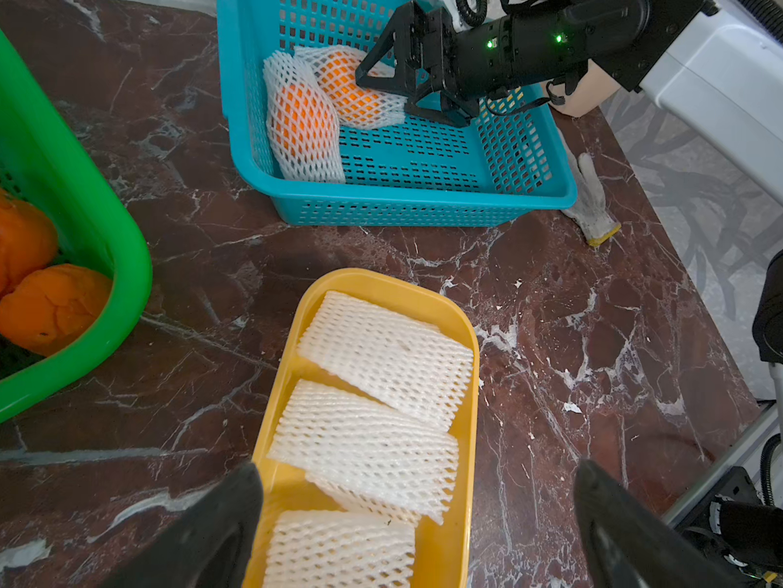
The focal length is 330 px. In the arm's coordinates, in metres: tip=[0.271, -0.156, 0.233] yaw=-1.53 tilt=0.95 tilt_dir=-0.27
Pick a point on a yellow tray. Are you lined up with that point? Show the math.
Yellow tray: at (441, 558)
Going straight down, the gripper lands at: (325, 462)
Gap right in the image ≈ 0.096 m
Gap up in the image ≈ -0.063 m
Image right, in the arm's axes = (cos(yaw), sin(yaw)) = (cos(-1.53), sin(-1.53)) = (0.041, -0.999)
Image up, in the arm's axes = (-sin(yaw), cos(yaw)) = (0.999, 0.041)
Move = gap right × image right + gap up × image up = 0.096 × (0.041, -0.999) + (-0.063) × (0.999, 0.041) = (-0.059, -0.098) m
New position = tip + move = (0.271, -0.156) + (-0.059, -0.098) = (0.212, -0.254) m
Length of the move = √((-0.059)² + (-0.098)²) = 0.114 m
Lined up (within 0.02 m)? 0.114 ≥ 0.02, so no
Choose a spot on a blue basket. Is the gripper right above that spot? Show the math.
Blue basket: at (432, 174)
Going straight down, the gripper lands at: (325, 462)
Gap right in the image ≈ 0.114 m
Gap up in the image ≈ 0.321 m
Image right, in the arm's axes = (cos(yaw), sin(yaw)) = (cos(-1.53), sin(-1.53)) = (0.041, -0.999)
Image up, in the arm's axes = (-sin(yaw), cos(yaw)) = (0.999, 0.041)
Move = gap right × image right + gap up × image up = 0.114 × (0.041, -0.999) + 0.321 × (0.999, 0.041) = (0.325, -0.101) m
New position = tip + move = (0.271, -0.156) + (0.325, -0.101) = (0.596, -0.257) m
Length of the move = √(0.325² + (-0.101)²) = 0.340 m
Lined up (within 0.02 m)? 0.340 ≥ 0.02, so no
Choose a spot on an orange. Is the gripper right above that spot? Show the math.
Orange: at (43, 315)
Going straight down, the gripper lands at: (325, 462)
Gap right in the image ≈ -0.175 m
Gap up in the image ≈ 0.077 m
Image right, in the arm's axes = (cos(yaw), sin(yaw)) = (cos(-1.53), sin(-1.53)) = (0.041, -0.999)
Image up, in the arm's axes = (-sin(yaw), cos(yaw)) = (0.999, 0.041)
Move = gap right × image right + gap up × image up = -0.175 × (0.041, -0.999) + 0.077 × (0.999, 0.041) = (0.070, 0.178) m
New position = tip + move = (0.271, -0.156) + (0.070, 0.178) = (0.341, 0.022) m
Length of the move = √(0.070² + 0.178²) = 0.191 m
Lined up (within 0.02 m)? 0.191 ≥ 0.02, so no
